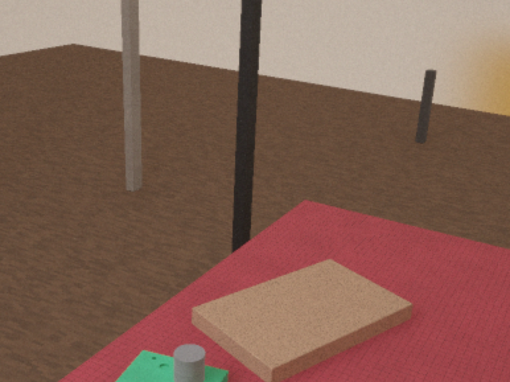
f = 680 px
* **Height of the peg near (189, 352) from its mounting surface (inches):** 1.2
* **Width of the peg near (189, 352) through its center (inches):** 1.2
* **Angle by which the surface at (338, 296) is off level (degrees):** 0
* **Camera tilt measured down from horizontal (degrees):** 21
